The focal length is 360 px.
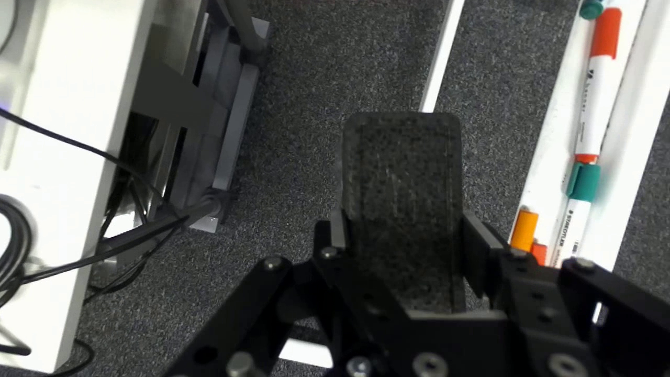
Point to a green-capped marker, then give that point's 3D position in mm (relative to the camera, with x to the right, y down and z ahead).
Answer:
[578,209], at (229, 19, 329)

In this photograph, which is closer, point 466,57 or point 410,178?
point 410,178

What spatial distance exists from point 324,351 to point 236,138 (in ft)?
2.158

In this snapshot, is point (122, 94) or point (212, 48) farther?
point (212, 48)

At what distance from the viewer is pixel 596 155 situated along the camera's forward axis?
32.6 cm

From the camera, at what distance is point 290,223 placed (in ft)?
3.612

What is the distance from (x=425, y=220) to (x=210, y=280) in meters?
1.058

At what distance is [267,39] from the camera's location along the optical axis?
0.990 meters

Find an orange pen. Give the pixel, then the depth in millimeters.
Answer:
(524, 231), 329 millimeters

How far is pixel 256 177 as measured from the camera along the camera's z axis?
42.68 inches

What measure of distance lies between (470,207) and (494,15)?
59.9 centimetres

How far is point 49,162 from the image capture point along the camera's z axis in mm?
323

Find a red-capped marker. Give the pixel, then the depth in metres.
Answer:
[596, 99], 0.325 metres

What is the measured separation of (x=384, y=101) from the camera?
109.9 centimetres

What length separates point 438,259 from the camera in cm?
15.4

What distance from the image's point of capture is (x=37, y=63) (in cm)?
31.7

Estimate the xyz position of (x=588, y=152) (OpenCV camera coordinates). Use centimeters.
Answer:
(23.5, -3.2, 32.5)

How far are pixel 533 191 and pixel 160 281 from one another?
1063mm

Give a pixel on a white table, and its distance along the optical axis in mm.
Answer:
[73,131], 324 mm

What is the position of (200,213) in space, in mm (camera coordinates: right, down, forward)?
(-291, 57, 809)

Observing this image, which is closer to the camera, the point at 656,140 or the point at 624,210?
the point at 624,210
